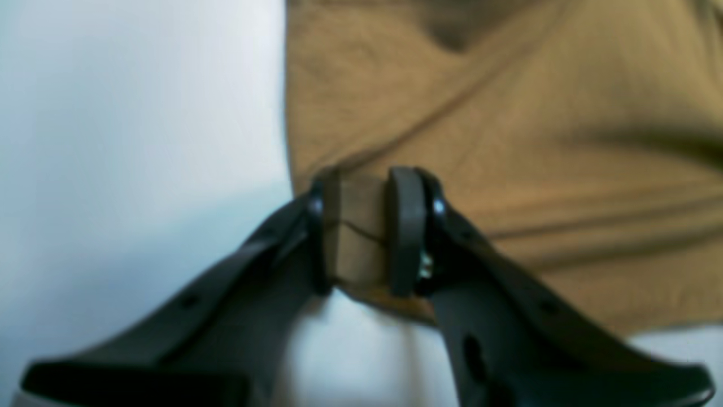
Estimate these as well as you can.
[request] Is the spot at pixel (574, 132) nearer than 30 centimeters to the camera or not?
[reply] yes
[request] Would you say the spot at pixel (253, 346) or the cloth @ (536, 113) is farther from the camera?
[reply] cloth @ (536, 113)
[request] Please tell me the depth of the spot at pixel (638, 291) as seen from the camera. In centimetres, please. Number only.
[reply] 13.9
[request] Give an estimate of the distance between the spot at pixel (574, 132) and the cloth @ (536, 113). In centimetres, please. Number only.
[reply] 2.0
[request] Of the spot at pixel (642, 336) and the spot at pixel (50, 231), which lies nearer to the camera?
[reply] spot at pixel (50, 231)
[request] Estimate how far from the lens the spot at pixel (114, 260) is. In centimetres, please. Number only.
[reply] 11.1
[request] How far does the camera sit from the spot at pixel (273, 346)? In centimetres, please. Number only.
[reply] 8.3
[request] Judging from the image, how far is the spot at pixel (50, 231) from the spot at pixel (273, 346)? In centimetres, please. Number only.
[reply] 9.6
